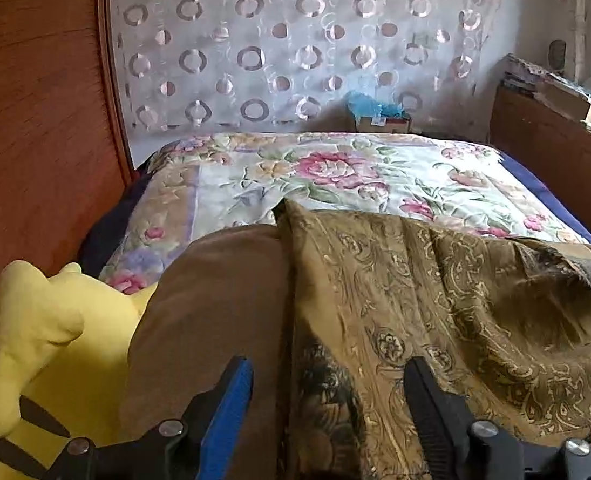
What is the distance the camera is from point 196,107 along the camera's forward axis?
5.811ft

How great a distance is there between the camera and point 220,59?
1.626m

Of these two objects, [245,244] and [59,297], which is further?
[59,297]

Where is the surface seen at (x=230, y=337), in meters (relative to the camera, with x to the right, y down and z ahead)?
(-0.035, 0.050, 0.167)

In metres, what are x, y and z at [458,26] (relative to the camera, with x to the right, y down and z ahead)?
(0.915, -1.322, 1.521)

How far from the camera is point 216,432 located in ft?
0.241

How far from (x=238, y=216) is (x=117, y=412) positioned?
0.577 m

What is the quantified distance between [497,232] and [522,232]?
3.78 inches

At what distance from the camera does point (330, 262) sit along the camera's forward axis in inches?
7.51

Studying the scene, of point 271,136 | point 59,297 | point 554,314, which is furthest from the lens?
point 271,136

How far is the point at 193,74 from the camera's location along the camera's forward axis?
1.656 m

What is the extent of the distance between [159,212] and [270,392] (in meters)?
0.709

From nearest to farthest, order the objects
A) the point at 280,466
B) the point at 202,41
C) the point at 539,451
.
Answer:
the point at 539,451, the point at 280,466, the point at 202,41

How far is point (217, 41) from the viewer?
156.1 cm

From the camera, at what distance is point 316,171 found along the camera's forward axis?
1.039 meters

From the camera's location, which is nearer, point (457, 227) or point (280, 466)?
point (280, 466)

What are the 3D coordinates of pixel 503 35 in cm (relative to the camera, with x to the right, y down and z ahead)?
(127.2, -138.9, 153.8)

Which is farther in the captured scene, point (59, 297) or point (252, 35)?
point (252, 35)

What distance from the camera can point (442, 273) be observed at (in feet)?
0.727

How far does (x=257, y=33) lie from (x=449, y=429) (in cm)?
192.3

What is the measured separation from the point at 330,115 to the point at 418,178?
104.2 centimetres

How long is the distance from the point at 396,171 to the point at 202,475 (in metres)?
1.091

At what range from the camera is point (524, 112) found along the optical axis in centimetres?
157.0
